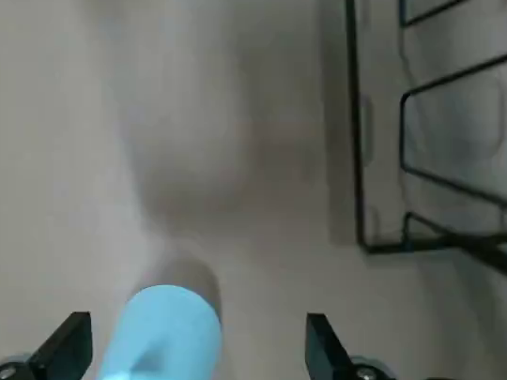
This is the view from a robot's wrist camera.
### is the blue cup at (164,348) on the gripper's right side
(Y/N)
N.

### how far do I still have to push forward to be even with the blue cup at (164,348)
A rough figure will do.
About 4 centimeters.

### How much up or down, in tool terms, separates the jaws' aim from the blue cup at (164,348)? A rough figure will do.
You need 4 centimeters down.

